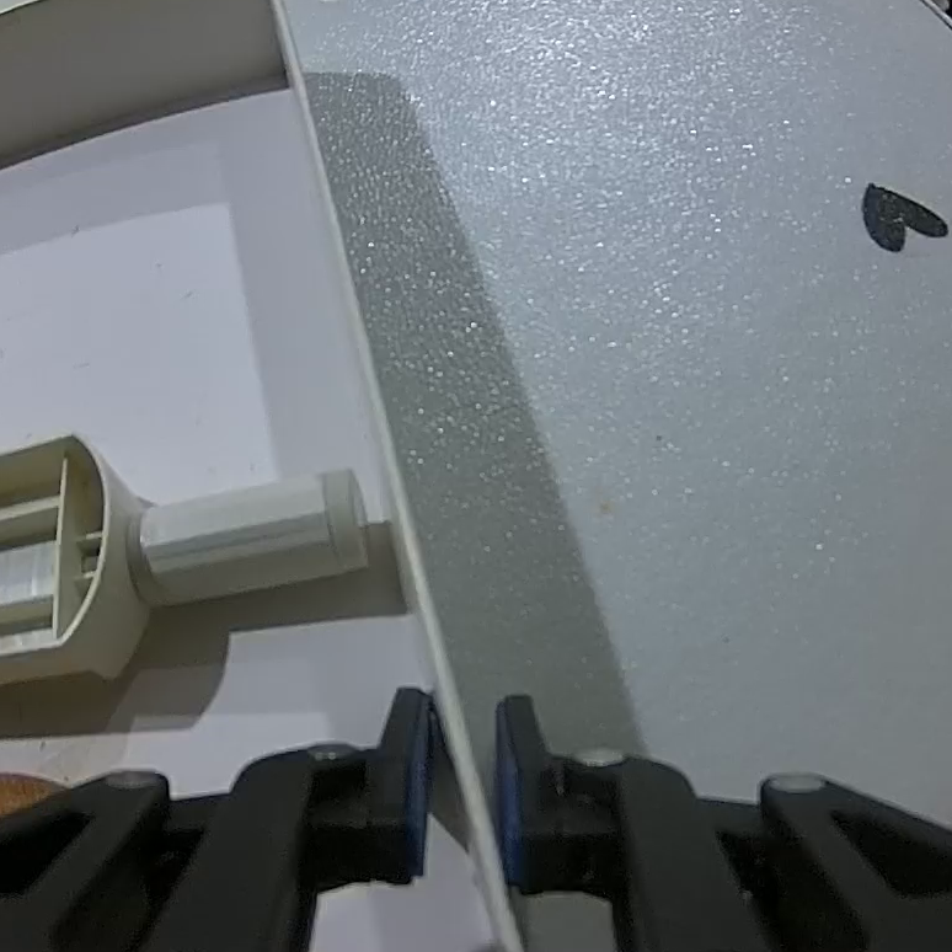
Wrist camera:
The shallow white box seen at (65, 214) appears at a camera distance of 24.6 cm.
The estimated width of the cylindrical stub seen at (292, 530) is 1.9 cm.
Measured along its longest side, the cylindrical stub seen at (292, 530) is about 4.6 cm.
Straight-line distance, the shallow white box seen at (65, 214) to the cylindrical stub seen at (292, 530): 14.8 cm.
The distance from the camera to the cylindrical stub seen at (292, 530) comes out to 16.7 cm.
